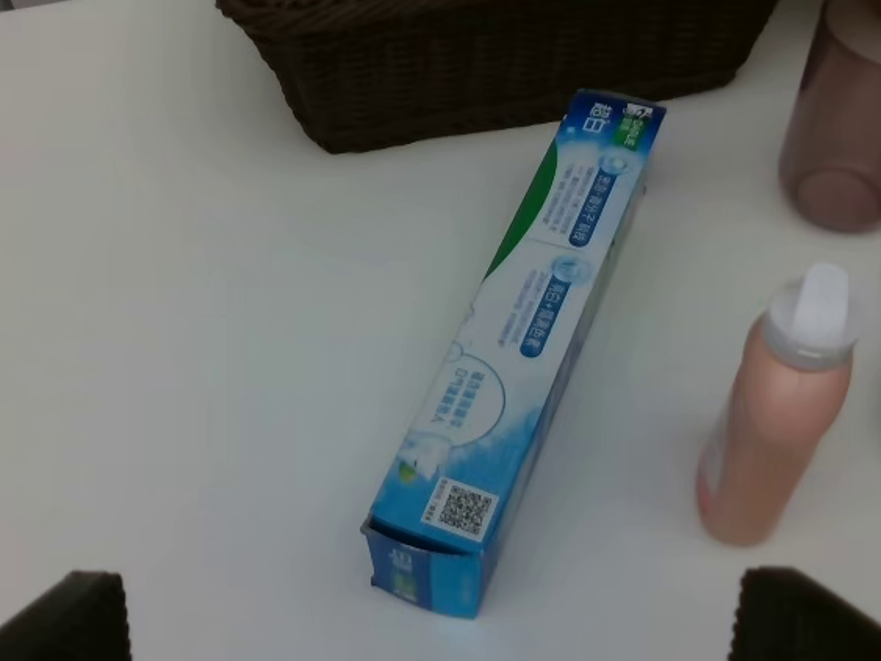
lateral correction for the toothpaste box at 523,348: right
distance from fingertips to the pink pump bottle at 773,418 (cm): 21
the toothpaste box at 523,348 approach depth from the jaw tips (cm): 22
